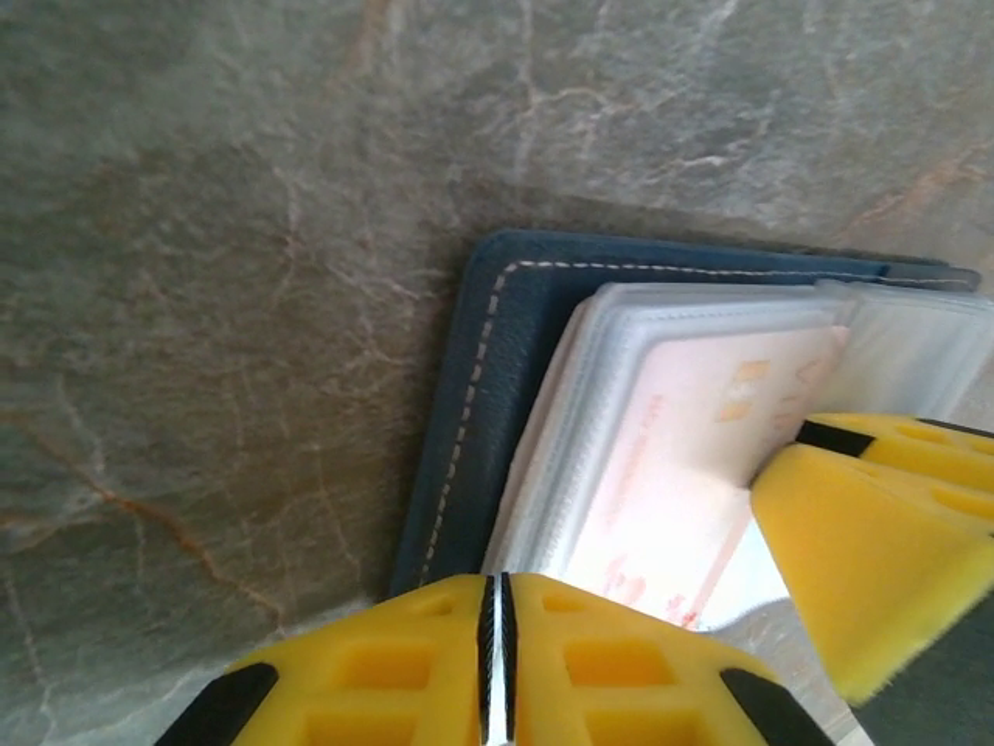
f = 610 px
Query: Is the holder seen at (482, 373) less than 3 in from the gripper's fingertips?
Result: yes
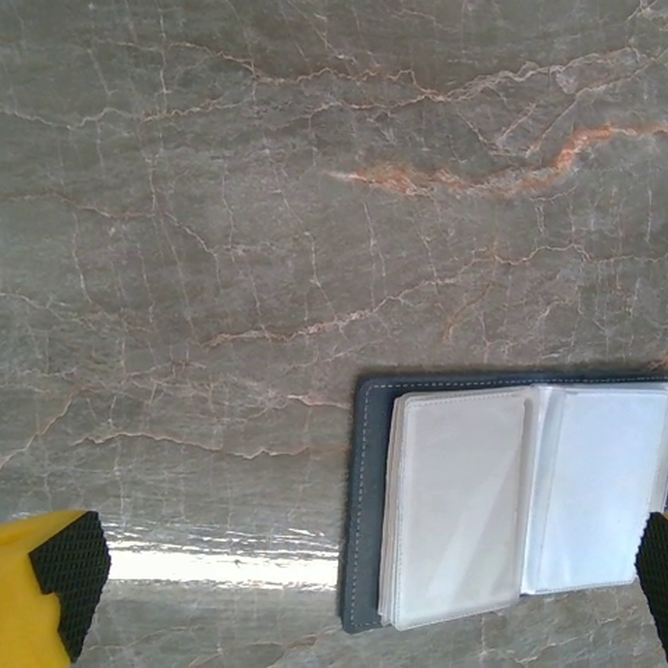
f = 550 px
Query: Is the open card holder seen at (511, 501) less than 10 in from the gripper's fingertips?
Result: yes
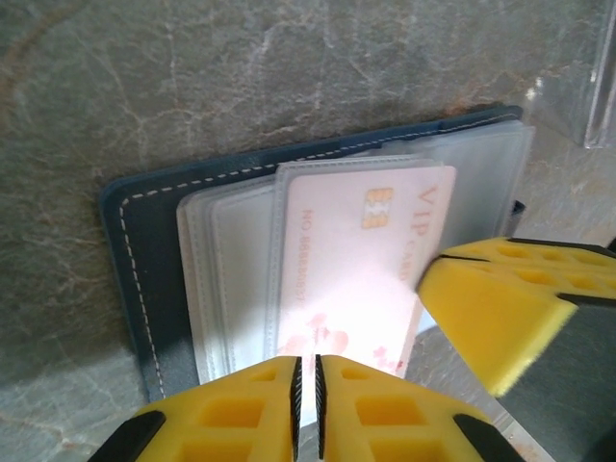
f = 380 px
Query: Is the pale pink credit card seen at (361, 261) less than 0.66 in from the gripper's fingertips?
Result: no
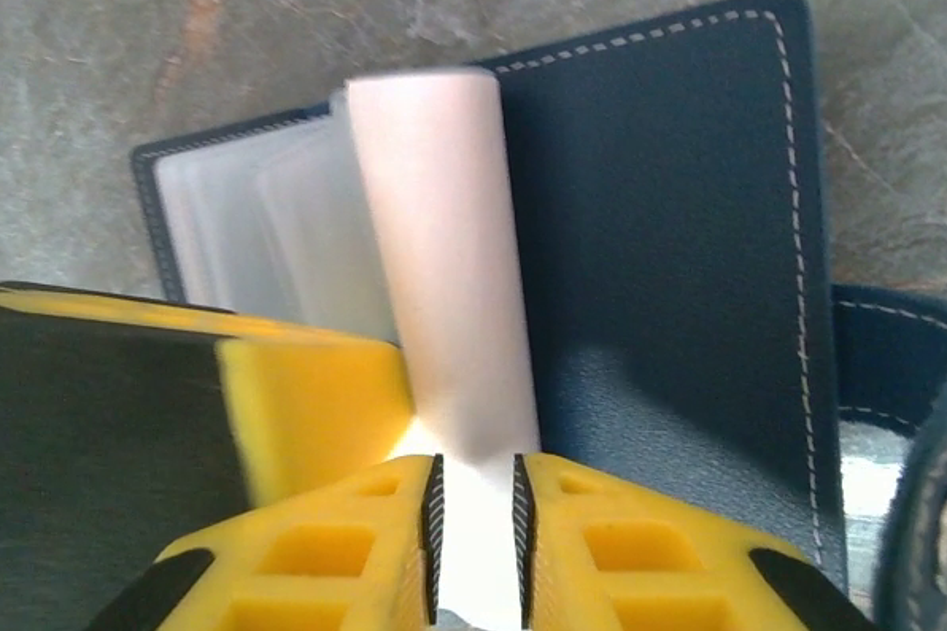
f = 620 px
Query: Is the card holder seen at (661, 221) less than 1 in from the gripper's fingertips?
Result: no
